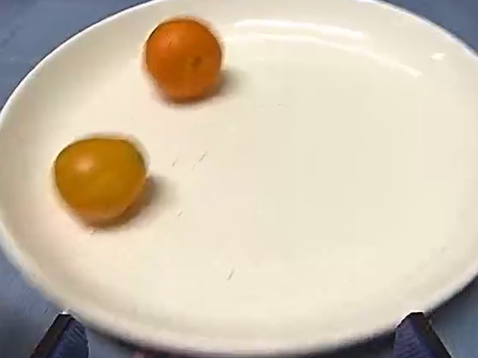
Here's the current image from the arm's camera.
> Would moving the orange mandarin located at (x=183, y=59) rightward in the camera view bring it horizontally closer to the yellow-orange fruit located at (x=100, y=179)?
No
> Would turning the camera to the right make the yellow-orange fruit located at (x=100, y=179) drift toward the edge of the frame?
Yes
> Sorting the orange mandarin located at (x=183, y=59) and the yellow-orange fruit located at (x=100, y=179) by pixel row counted from the top, smallest first, which ends up first in the list: the orange mandarin located at (x=183, y=59) or the yellow-orange fruit located at (x=100, y=179)?
The orange mandarin
> If arms enter from the left and right edges of the photo and the nearer arm always does the grasp, should the right arm take the white plate located at (x=368, y=220)?
Yes
> Which side of the image is free of the white plate located at (x=368, y=220), right or left?
Left
